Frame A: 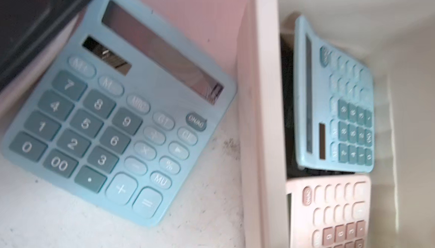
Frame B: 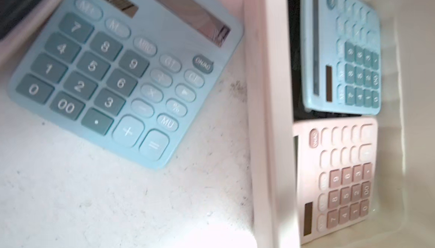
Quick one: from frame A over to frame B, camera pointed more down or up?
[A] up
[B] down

B

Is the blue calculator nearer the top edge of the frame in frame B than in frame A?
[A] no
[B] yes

B

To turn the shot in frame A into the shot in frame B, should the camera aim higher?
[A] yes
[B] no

B

